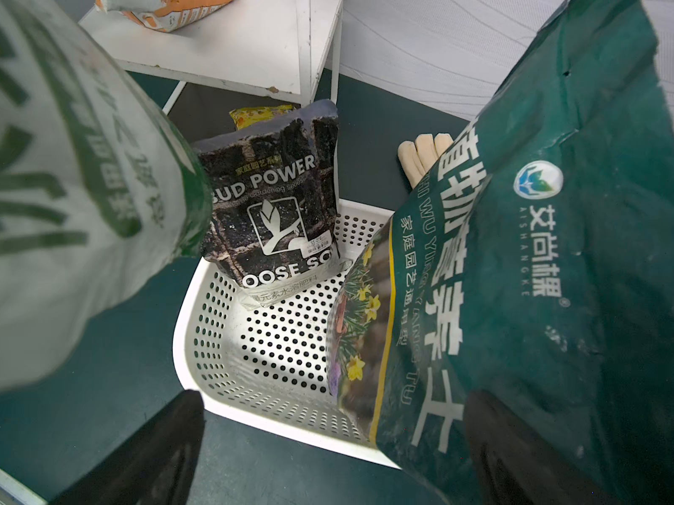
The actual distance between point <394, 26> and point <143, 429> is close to 625mm.
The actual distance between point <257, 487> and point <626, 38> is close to 426mm.
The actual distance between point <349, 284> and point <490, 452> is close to 200mm.
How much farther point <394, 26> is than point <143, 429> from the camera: 435mm.
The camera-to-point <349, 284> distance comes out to 281mm.
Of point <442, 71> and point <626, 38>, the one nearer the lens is point <626, 38>.
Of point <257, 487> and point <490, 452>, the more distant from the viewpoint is point <257, 487>.
